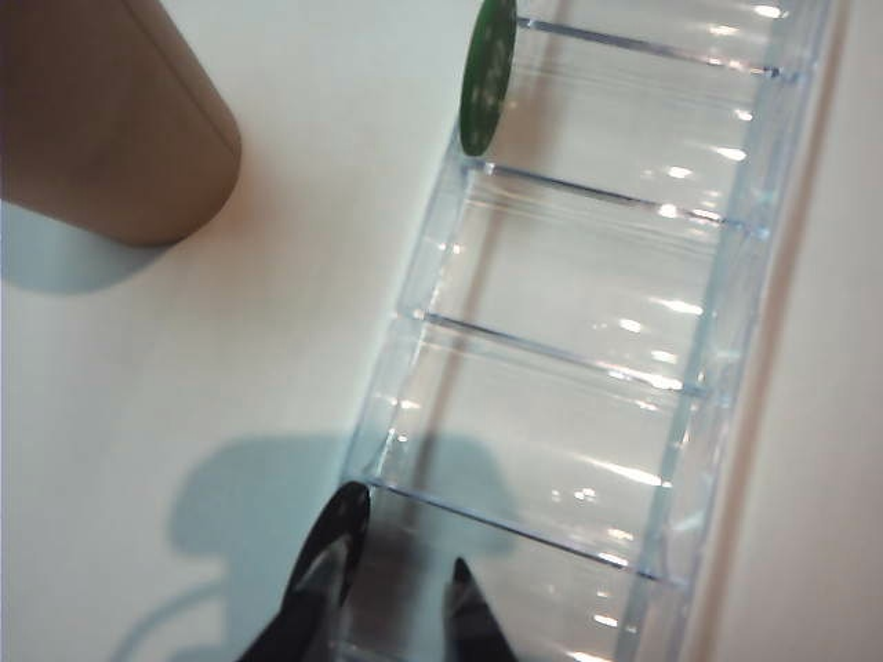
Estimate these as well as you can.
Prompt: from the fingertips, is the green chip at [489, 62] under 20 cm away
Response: Yes

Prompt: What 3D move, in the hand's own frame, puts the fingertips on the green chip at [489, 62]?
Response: 1.7 cm to the right, 6.4 cm up and 9.1 cm forward

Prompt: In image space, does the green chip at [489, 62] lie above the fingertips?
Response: Yes

